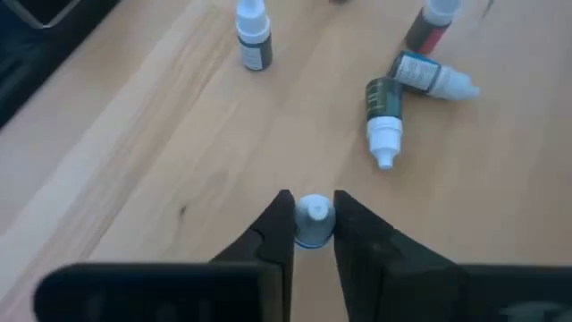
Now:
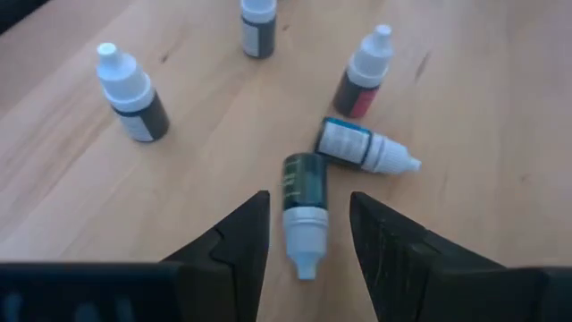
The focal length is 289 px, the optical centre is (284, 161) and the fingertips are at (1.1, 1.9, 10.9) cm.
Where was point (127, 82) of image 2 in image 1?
[256, 20]
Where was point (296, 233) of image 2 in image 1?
[377, 134]
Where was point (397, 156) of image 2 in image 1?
[459, 86]
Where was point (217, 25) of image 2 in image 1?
out of view
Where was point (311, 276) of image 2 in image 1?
[388, 165]
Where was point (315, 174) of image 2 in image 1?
[393, 94]
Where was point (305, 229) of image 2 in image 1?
[385, 131]
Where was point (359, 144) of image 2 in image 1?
[429, 75]
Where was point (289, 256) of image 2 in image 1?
[371, 152]
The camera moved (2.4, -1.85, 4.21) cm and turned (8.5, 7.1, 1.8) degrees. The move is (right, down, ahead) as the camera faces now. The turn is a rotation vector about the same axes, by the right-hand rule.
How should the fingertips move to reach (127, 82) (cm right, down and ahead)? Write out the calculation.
Match in image 1: (256, 20)
Lens distortion: small
With the camera's turn undone = (256, 20) rotated by (-8.5, -7.1, -1.8) degrees = (218, 69)
Shift in x = 218 - 127 = 91 px
Pixels from centre = 218 - 284 = -66 px
Depth = (focal length * move right - pixels from centre * move ahead) / shift = (289 * 2.4 - (-66) * 4.21) / 91 = (693.6 - (-277.86)) / 91 = 971.46 / 91 = 10.7 cm
Right of the camera = (x - centre x) * depth / focal length = (127 - 284) * 10.7 / 289 = -5.8 cm
Down from the camera = (y - centre y) * depth / focal length = (82 - 161) * 10.7 / 289 = -2.9 cm
From the fingertips = (right, down, depth) - fingertips = (-5.8, -2.9, 10.7) - (1.1, 1.9, 10.9) = (-6.9, -4.8, -0.2) cm
Between the fingers? no
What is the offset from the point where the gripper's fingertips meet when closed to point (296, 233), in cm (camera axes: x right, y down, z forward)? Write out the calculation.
Match in image 1: (377, 134)
Lens distortion: small
With the camera's turn undone = (377, 134) rotated by (-8.5, -7.1, -1.8) degrees = (338, 175)
Shift in y = 175 - 233 = -58 px
Pixels from centre = 175 - 161 = 14 px
Depth = (focal length * move down - pixels from centre * move ahead) / shift = (289 * (-1.85) - 14 * 4.21) / (-58) = (-534.65 - 58.94) / (-58) = -593.59 / (-58) = 10.2 cm
Right of the camera = (x - centre x) * depth / focal length = (296 - 284) * 10.2 / 289 = 0.4 cm
Down from the camera = (y - centre y) * depth / focal length = (233 - 161) * 10.2 / 289 = 2.5 cm
From the fingertips = (right, down, depth) - fingertips = (0.4, 2.5, 10.2) - (1.1, 1.9, 10.9) = (-0.7, 0.6, -0.7) cm
Between the fingers? yes
